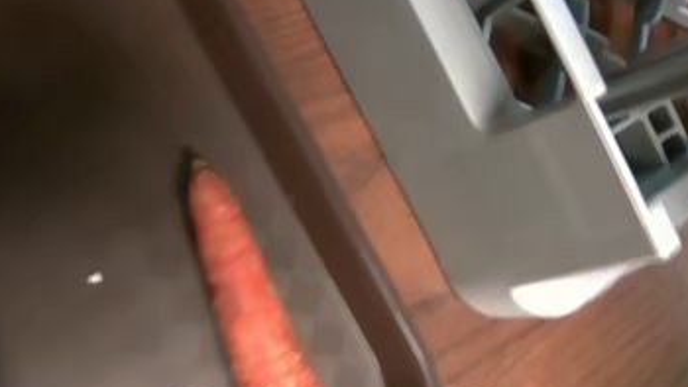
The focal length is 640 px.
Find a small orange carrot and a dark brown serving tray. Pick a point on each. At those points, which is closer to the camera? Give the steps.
Small orange carrot: pixel (270, 364), depth ≈ 19.6 cm
Dark brown serving tray: pixel (374, 321), depth ≈ 22.7 cm
Depths: 19.6 < 22.7
Closer: small orange carrot
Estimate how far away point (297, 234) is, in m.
0.227
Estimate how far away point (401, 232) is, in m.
0.244
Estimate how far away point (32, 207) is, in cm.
19.9
